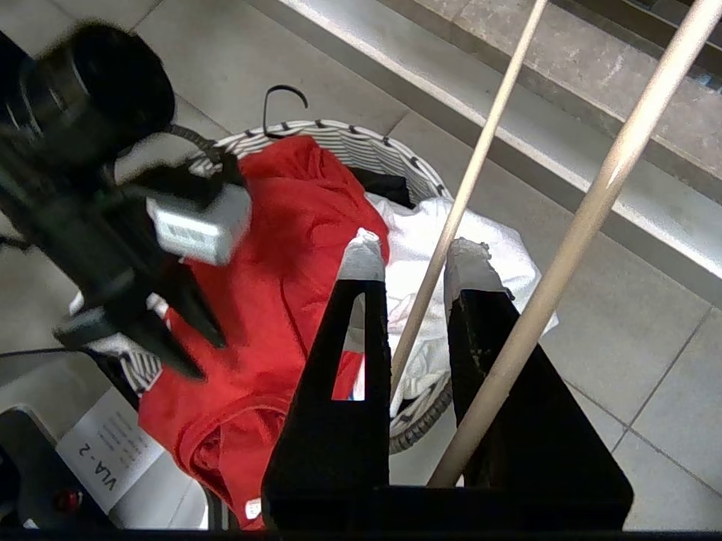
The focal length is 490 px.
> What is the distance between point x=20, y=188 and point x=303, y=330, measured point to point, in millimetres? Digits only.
244
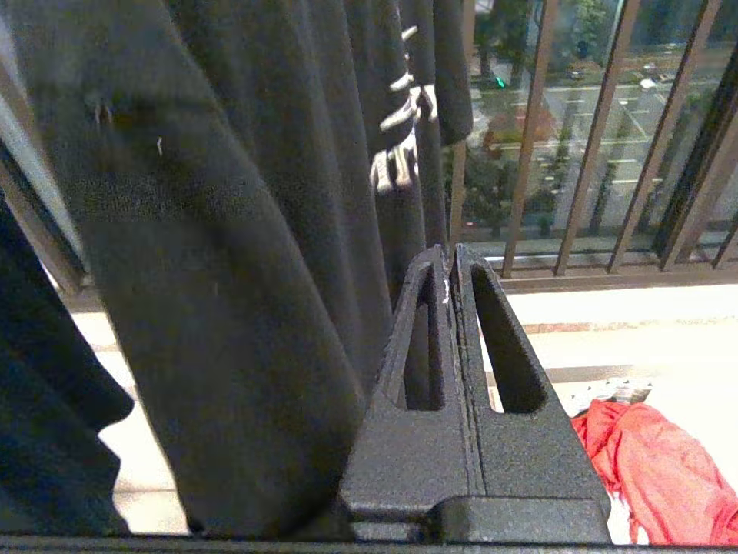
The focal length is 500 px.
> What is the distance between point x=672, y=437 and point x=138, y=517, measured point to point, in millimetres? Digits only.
1181
